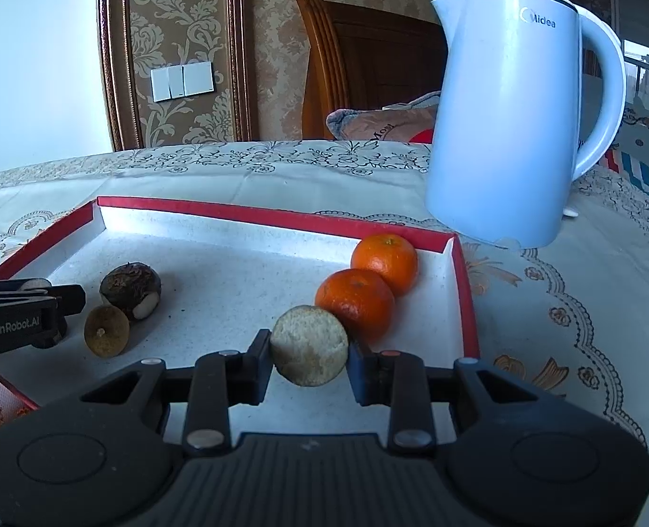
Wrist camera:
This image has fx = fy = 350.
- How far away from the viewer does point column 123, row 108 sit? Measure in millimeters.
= 721
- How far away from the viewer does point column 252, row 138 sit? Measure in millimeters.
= 1052
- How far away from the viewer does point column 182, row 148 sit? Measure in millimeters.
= 523
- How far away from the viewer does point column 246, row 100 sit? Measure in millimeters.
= 953
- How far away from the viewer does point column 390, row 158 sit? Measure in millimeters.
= 475
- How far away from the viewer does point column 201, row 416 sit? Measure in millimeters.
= 63
